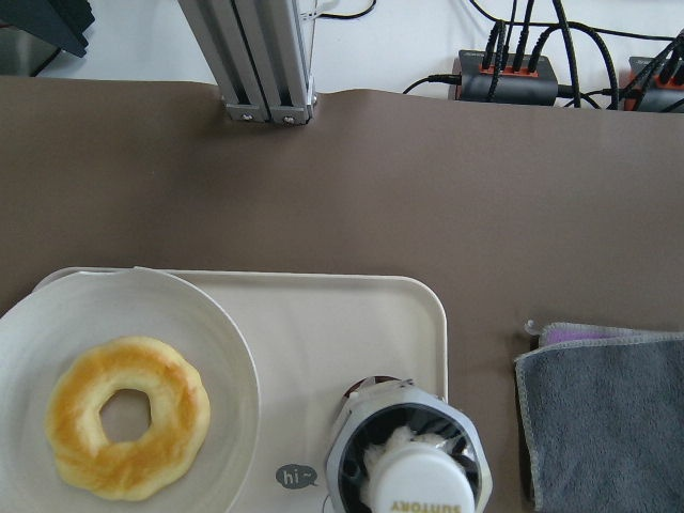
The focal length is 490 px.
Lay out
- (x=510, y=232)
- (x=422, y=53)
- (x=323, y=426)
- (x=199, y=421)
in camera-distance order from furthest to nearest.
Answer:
(x=422, y=53)
(x=510, y=232)
(x=323, y=426)
(x=199, y=421)

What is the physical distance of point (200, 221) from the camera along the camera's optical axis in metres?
0.384

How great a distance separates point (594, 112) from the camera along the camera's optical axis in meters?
0.399

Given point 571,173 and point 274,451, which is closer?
point 274,451

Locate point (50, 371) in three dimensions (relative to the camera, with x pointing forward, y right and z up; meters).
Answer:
(0.351, -0.208, -0.083)

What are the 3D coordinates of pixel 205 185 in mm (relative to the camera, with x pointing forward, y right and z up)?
(390, -109, 55)

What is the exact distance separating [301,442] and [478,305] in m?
0.162

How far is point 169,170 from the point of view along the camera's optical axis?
1.290 ft

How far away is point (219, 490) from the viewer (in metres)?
0.331

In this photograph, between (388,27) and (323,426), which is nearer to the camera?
(323,426)

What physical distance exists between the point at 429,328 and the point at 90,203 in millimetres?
280

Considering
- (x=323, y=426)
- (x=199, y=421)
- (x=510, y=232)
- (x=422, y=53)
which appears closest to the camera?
(x=199, y=421)

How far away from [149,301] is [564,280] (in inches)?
12.08

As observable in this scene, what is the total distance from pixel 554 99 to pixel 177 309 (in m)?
0.401

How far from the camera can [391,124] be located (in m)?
0.398

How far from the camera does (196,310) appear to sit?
13.87 inches

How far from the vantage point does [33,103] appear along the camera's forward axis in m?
0.409

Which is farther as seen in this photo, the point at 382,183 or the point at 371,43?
the point at 371,43

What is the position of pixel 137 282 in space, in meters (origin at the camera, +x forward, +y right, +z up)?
(0.352, -0.147, -0.020)

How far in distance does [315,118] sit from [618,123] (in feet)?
0.798

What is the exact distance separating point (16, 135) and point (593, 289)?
1.546 ft

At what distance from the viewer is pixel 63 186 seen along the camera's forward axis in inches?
15.45

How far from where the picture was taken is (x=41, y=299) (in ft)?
1.125
